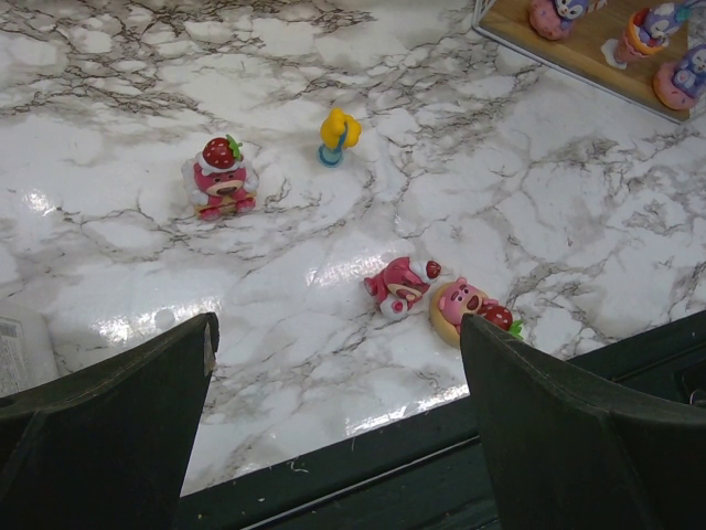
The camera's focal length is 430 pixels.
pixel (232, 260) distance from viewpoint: 341mm
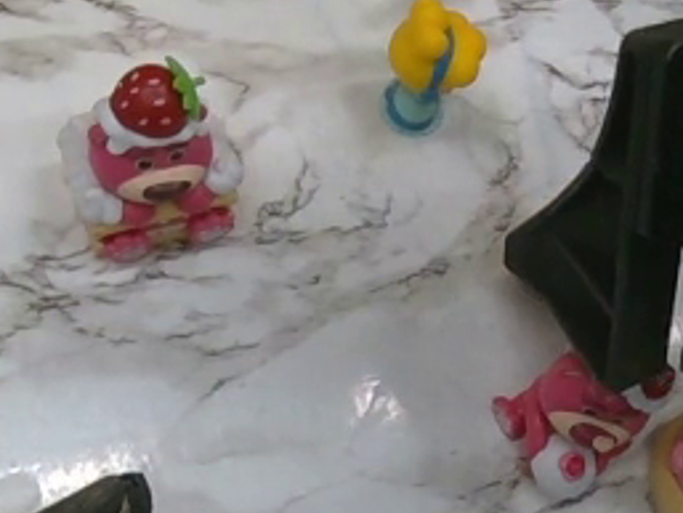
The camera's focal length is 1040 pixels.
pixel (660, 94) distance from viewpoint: 239mm
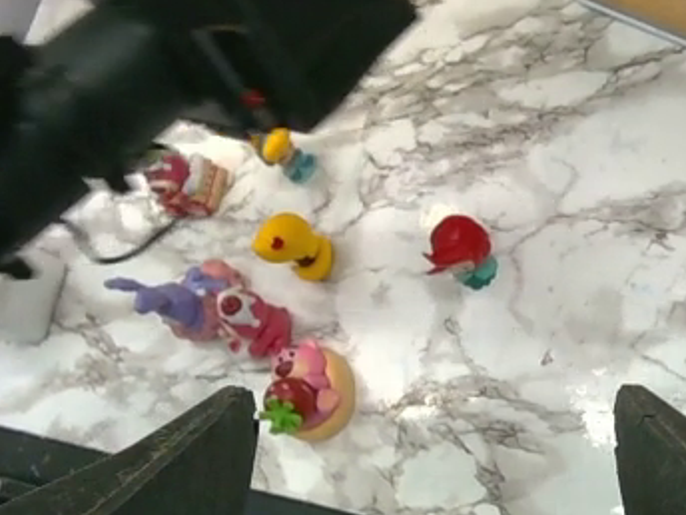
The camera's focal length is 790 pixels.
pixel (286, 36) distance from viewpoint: 325mm
